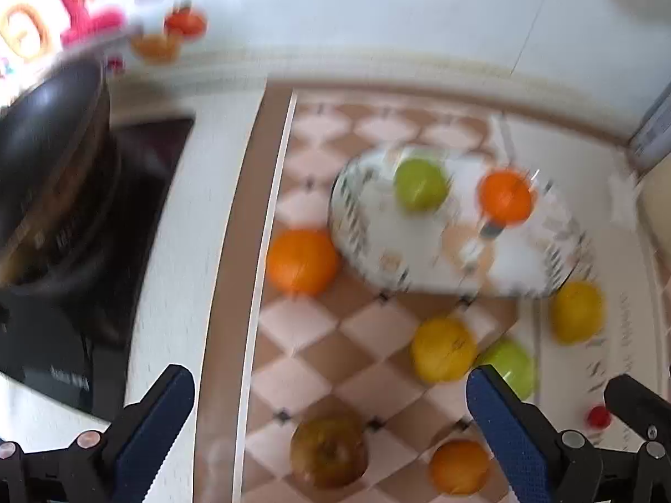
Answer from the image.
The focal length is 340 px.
[request] Is this statement true or false: the orange at <303, 263> is not to the right of the green apple at <506, 353>?
[reply] True.
[request] Scanning the image from left to right, is the green apple at <506, 353> passed before the dark brown apple at <327, 448>?
[reply] No.
